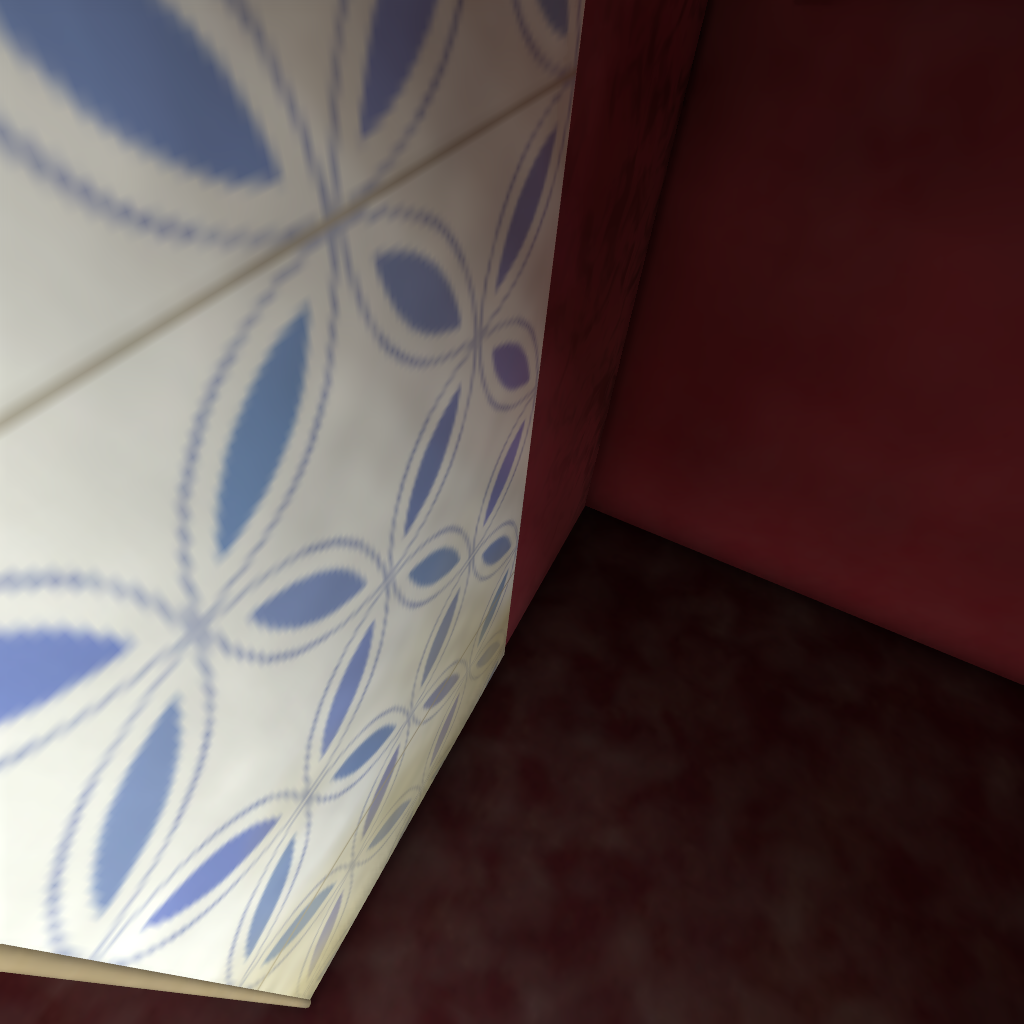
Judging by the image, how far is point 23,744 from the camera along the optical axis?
10.9 centimetres

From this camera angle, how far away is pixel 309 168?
4.62 inches

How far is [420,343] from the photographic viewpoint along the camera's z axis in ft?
0.602

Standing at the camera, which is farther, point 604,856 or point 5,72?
point 604,856

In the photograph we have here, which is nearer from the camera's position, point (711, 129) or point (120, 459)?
point (120, 459)

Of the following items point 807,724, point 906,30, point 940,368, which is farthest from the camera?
point 807,724

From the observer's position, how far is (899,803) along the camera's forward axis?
479 mm

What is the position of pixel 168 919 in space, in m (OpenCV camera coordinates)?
(-0.101, 0.120, 0.180)

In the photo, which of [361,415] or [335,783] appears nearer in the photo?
[361,415]

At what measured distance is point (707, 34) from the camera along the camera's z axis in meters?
0.343

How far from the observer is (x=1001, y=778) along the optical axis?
49.8 cm

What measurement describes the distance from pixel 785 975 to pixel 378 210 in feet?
1.655

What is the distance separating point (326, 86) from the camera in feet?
0.372

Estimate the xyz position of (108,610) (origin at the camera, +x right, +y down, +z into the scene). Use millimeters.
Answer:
(-76, 18, 114)

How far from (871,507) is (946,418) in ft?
0.318

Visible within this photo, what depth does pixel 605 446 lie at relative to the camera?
0.586 meters

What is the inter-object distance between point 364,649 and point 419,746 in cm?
17.2

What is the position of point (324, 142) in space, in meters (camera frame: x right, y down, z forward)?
(-0.036, -0.071, 0.118)

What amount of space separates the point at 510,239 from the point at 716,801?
1.440 ft

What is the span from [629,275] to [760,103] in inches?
4.62

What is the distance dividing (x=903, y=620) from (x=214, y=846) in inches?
23.21

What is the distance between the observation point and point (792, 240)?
1.293 feet

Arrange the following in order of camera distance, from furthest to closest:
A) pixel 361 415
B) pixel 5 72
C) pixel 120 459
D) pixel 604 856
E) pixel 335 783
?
pixel 604 856
pixel 335 783
pixel 361 415
pixel 120 459
pixel 5 72
